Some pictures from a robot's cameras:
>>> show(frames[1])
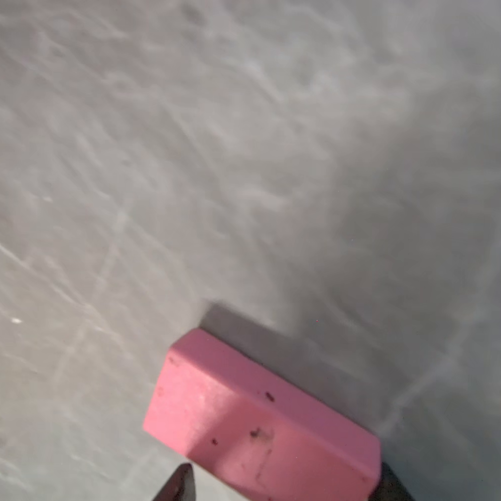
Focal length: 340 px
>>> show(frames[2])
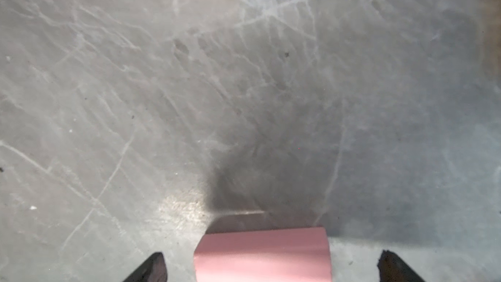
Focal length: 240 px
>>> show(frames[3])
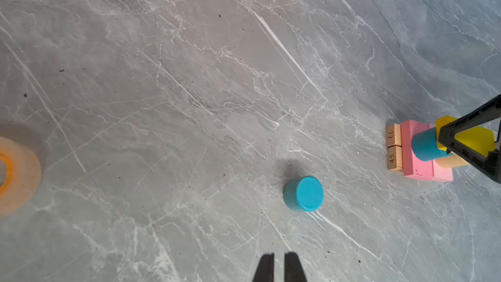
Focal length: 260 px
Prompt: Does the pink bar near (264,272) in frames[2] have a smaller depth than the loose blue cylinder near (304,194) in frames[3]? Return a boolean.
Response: True

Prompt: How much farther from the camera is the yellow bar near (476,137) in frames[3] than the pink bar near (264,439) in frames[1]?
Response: 6.1 inches

